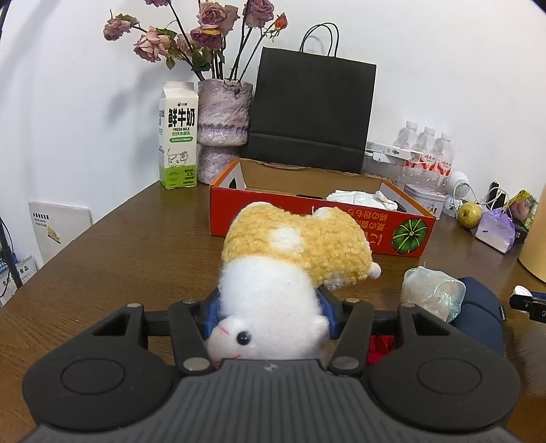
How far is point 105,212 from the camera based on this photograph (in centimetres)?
73.4

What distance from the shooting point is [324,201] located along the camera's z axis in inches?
12.41

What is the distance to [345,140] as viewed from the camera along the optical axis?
509 millimetres

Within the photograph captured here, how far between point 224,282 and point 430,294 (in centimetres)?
18.3

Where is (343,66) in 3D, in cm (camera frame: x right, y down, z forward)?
(15.1, -34.1, 44.6)

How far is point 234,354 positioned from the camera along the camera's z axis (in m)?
0.09

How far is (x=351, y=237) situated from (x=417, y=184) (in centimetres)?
57.5

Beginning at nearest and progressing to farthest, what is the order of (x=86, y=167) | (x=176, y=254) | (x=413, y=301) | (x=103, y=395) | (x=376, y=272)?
(x=103, y=395), (x=376, y=272), (x=413, y=301), (x=176, y=254), (x=86, y=167)

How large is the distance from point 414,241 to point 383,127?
1.301 ft

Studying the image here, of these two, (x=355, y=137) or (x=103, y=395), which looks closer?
(x=103, y=395)

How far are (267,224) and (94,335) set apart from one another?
0.339ft

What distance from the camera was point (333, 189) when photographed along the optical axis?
21.14 inches

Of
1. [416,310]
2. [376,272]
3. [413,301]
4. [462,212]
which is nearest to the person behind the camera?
[416,310]

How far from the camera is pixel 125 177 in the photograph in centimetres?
68.3

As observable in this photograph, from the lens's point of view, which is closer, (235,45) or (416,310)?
(416,310)

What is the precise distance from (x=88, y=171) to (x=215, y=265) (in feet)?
2.32

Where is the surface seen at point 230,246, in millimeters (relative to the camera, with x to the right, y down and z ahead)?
(-23, 11, 140)

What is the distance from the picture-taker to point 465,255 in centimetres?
38.0

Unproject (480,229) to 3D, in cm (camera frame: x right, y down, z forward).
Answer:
(49.7, 0.5, 45.7)

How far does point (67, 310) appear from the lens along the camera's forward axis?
176mm

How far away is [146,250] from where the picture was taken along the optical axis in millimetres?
294

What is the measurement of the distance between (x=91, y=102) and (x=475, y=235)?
1.15m

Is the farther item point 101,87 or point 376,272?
point 101,87
